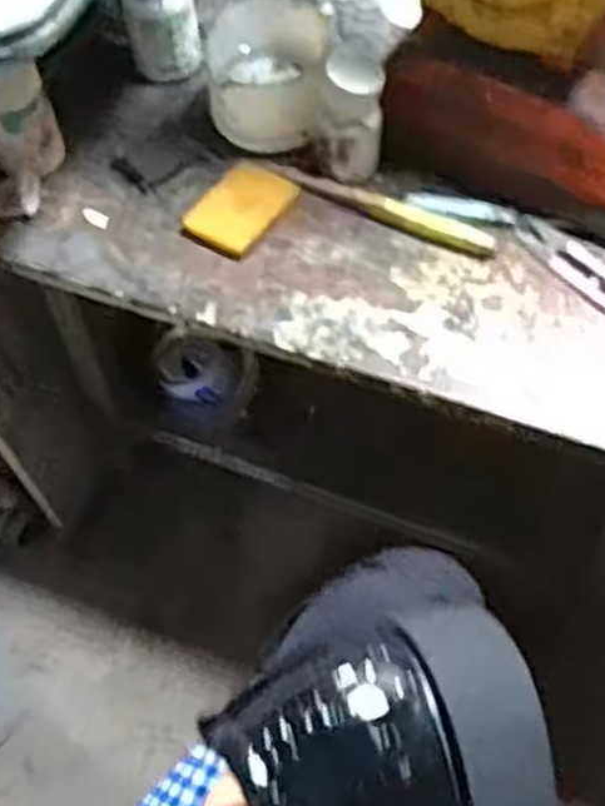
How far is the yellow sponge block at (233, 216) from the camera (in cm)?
63.1
